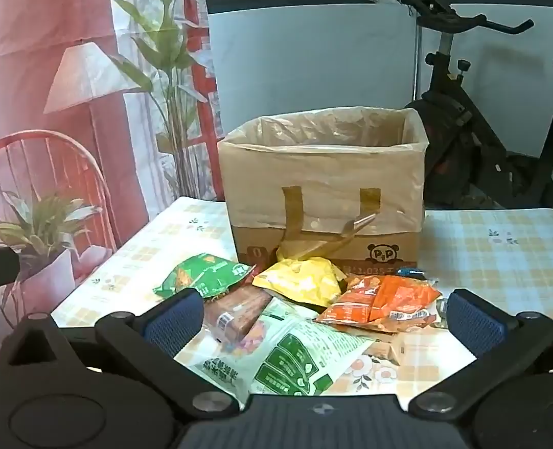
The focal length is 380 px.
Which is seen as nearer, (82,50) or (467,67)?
(82,50)

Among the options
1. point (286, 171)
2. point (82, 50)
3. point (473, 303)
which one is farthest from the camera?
point (82, 50)

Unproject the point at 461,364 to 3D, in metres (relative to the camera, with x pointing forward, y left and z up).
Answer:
(0.402, -0.219, -0.175)

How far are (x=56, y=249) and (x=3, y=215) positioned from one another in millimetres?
143

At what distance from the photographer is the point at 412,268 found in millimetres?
539

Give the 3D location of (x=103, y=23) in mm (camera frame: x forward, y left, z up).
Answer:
(679, 389, 421)

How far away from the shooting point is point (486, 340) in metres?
0.088

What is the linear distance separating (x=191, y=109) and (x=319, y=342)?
0.828m

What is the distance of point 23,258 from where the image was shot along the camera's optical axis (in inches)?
23.08

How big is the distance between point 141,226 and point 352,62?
4.062 feet

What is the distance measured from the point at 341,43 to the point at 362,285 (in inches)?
55.79

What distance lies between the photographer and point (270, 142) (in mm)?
719

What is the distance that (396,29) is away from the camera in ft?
5.420

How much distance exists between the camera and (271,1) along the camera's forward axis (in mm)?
1413

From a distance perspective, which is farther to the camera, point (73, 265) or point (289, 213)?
point (73, 265)

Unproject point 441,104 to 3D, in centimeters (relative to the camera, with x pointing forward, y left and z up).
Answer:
(141.7, -67.9, 49.7)

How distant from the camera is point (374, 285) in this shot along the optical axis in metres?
0.452

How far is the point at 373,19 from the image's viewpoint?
158.0 cm

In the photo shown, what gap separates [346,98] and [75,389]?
176.0cm

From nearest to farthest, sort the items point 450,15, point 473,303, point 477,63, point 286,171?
point 473,303, point 286,171, point 450,15, point 477,63

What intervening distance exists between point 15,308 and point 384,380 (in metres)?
0.626

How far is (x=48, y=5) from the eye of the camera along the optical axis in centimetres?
54.1

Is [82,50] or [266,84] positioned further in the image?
[266,84]
